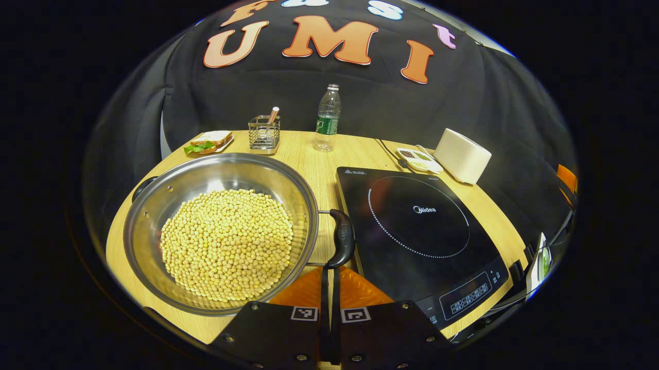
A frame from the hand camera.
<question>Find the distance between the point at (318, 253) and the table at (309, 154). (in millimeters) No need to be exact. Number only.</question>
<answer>313</answer>
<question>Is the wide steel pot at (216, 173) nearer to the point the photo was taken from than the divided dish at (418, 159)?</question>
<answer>Yes.</answer>
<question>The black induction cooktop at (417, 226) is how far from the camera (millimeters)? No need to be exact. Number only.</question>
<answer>201</answer>
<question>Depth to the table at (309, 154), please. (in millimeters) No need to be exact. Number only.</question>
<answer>439</answer>
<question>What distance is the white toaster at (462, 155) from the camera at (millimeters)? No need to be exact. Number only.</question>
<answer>397</answer>
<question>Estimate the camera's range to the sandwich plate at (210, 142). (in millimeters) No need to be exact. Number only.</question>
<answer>363</answer>
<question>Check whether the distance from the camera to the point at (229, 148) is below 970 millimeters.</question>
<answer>Yes.</answer>
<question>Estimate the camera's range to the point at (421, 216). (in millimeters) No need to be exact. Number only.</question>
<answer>220</answer>
